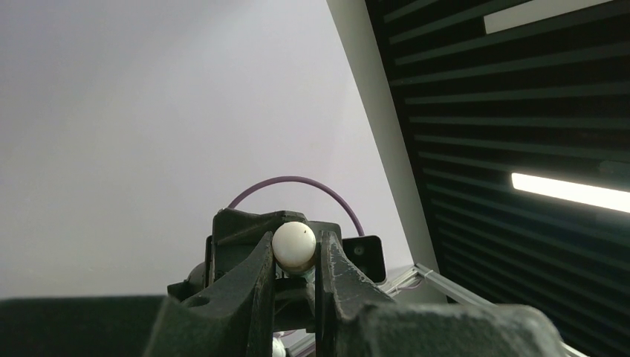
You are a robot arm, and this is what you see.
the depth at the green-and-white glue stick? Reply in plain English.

Maybe 120 mm.

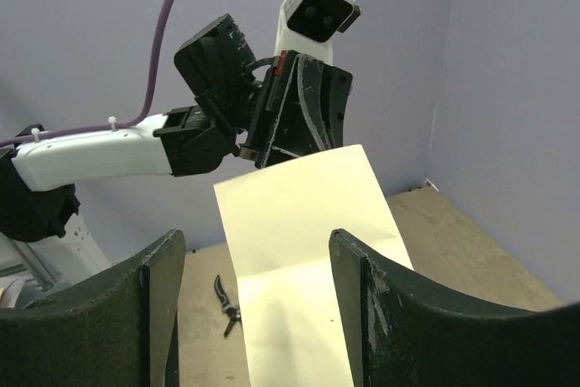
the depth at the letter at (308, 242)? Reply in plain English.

Maybe 218 mm.

